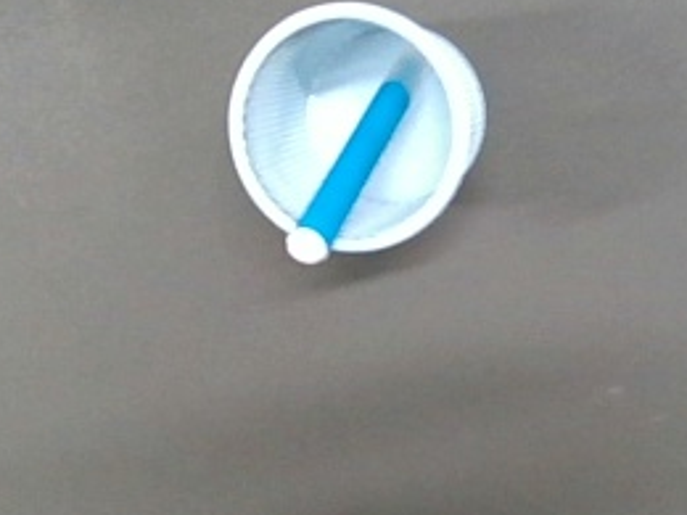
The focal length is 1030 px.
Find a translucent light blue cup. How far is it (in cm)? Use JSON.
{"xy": [307, 83], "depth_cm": 44.9}
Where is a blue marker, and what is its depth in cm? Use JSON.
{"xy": [313, 239], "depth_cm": 37.8}
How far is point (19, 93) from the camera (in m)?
0.50
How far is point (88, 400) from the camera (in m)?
0.55
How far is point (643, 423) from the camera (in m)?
0.50
